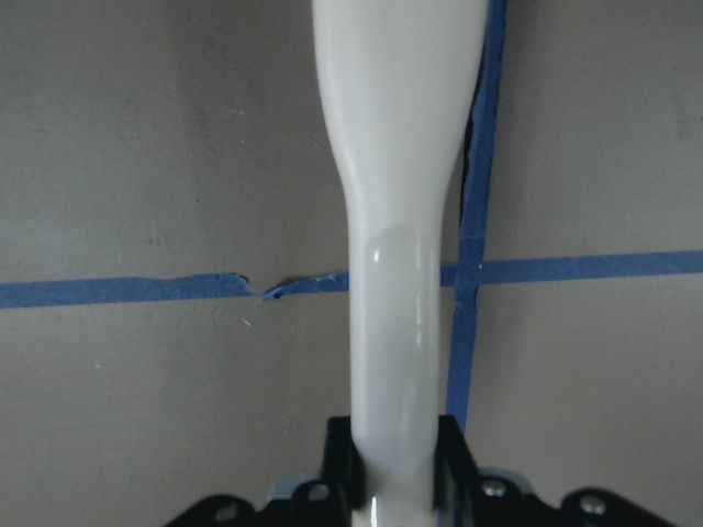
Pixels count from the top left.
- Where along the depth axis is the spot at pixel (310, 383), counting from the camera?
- About 21.0 cm.
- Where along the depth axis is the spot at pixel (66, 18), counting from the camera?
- About 14.8 cm.
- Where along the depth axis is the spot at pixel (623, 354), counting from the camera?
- About 21.7 cm.
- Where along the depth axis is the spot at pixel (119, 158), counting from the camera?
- About 16.6 cm.
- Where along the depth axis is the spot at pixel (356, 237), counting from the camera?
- About 13.1 cm.
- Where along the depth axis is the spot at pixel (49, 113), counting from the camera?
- About 15.9 cm.
